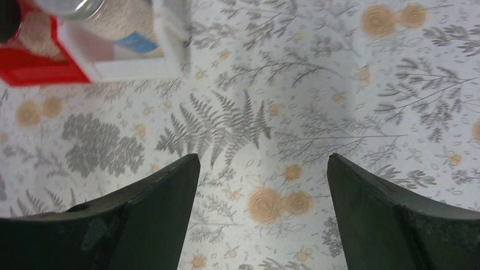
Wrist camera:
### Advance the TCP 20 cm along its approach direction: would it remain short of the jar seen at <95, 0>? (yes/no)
No

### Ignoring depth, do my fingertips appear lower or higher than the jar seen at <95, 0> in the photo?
In the photo, the fingertips appear lower than the jar seen at <95, 0>.

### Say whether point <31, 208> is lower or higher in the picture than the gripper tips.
In the picture, point <31, 208> appears lower than the gripper tips.

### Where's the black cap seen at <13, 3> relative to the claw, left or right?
My answer: left.

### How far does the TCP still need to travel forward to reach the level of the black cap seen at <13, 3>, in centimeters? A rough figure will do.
Something like 19 cm.

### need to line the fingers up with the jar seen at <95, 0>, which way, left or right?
Left, as far as I can tell.

